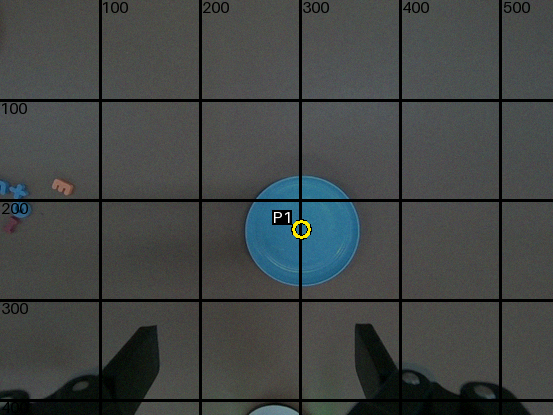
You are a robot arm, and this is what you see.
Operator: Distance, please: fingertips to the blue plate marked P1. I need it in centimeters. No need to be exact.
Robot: 43 centimetres
